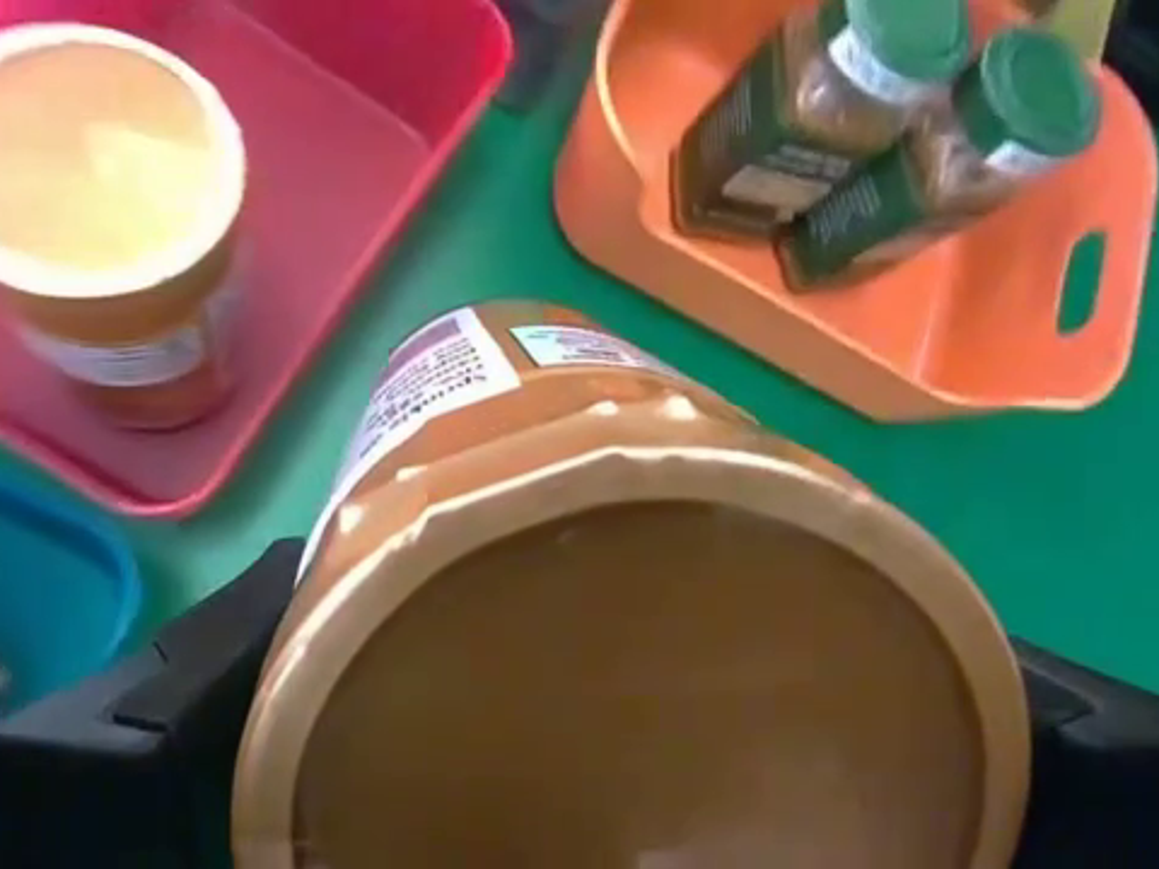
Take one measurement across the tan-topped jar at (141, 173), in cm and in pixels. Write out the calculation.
True span: about 5.9 cm
Opposite edges: (2, 306), (219, 99)
Span in pixels = sqrt((219 - 2)^2 + (306 - 99)^2) = 300 px
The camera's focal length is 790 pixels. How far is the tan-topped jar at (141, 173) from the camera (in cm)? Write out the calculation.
Depth = focal length * true span / span in pixels = 790 * 5.9 / 300 = 15.5 cm
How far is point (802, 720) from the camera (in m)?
0.065
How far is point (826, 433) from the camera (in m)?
0.322
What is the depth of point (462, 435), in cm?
6.7
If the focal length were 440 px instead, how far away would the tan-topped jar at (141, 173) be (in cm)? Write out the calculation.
Depth = focal length * true span / span in pixels = 440 * 5.9 / 300 = 8.7 cm
